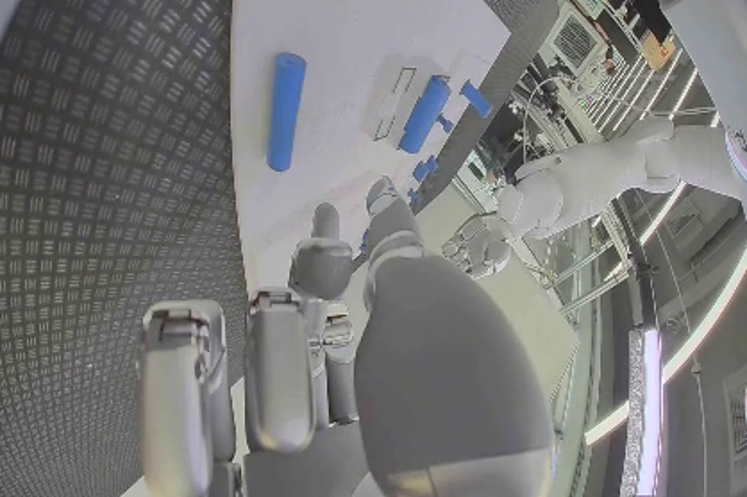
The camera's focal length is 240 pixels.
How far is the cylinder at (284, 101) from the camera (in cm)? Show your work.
Actual size: about 5.1 cm
Edge pixels: (276, 170), (291, 53)
Apparent size = sqrt((291 - 276)^2 + (170 - 53)^2) = 118 px
Depth = focal length * actual size / apparent size = 240 * 5.1 / 118 = 10.4 cm
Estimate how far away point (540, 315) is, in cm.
125.7
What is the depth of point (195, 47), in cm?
6.2
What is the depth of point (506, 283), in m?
1.30
